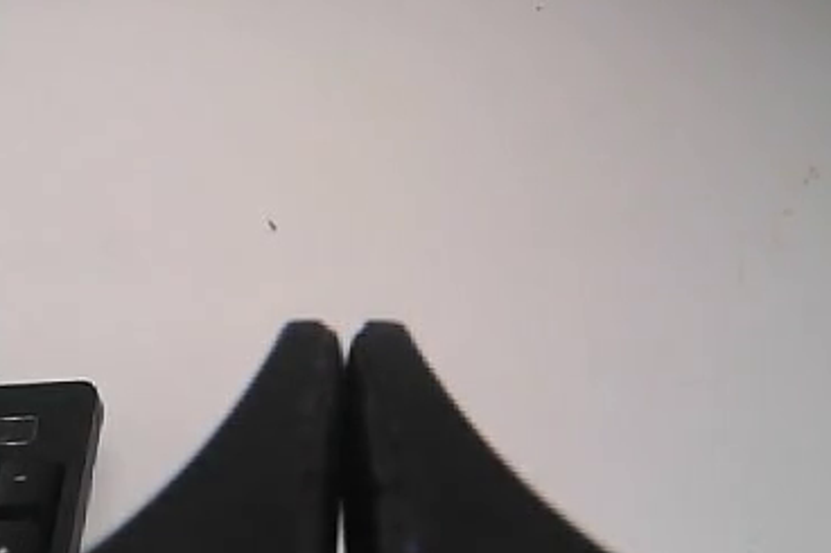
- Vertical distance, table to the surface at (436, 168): 0cm
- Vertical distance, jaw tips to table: 17cm
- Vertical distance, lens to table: 27cm
